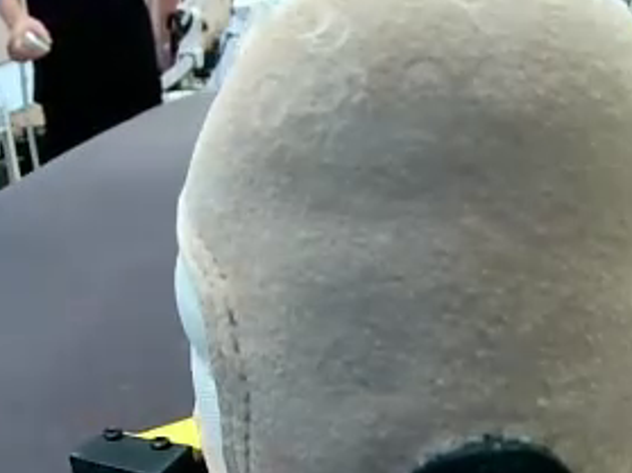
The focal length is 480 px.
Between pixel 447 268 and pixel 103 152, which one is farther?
pixel 103 152

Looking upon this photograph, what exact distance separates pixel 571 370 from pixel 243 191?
0.04m

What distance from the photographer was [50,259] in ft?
0.89

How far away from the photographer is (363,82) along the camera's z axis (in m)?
0.05

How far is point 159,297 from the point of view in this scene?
0.22 m

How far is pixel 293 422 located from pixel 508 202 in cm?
3.6

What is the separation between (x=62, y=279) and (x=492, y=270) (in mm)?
257

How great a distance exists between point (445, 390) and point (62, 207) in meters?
0.39

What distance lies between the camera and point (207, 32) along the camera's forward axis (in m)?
4.47

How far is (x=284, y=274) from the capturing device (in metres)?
0.05

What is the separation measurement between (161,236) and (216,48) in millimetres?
4787

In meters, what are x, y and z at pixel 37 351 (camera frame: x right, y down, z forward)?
(-0.128, 0.049, 0.184)

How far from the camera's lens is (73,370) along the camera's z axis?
173 millimetres

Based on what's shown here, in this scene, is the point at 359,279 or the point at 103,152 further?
the point at 103,152

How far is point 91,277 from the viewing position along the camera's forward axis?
24.5cm

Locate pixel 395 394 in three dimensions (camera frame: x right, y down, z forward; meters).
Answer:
(0.008, 0.018, 0.050)

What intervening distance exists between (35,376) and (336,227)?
179 mm

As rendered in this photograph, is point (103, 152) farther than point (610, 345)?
Yes

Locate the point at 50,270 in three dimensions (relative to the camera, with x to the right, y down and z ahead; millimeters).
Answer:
(-162, 19, 256)

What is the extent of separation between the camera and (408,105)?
0.05 meters

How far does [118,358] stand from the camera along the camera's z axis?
17.9 centimetres
